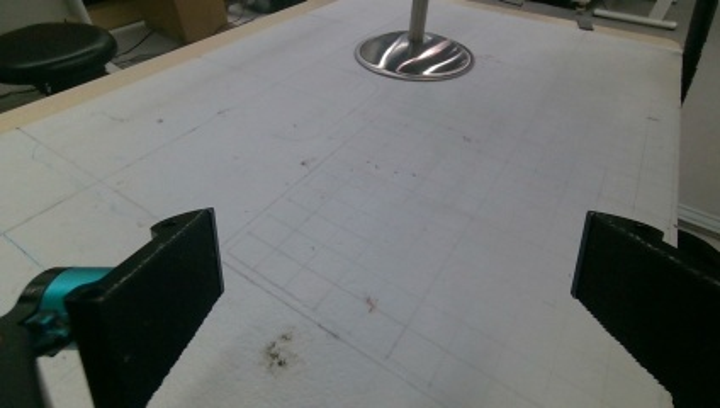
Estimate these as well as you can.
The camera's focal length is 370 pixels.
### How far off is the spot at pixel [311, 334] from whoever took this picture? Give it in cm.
approximately 19.5 cm

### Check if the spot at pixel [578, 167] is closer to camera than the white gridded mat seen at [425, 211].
no

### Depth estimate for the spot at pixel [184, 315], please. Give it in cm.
approximately 7.9 cm

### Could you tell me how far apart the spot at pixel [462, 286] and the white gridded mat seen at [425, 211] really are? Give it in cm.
approximately 6.4 cm

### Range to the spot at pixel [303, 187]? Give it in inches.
approximately 11.0 in

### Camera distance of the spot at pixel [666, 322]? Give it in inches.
approximately 2.7 in

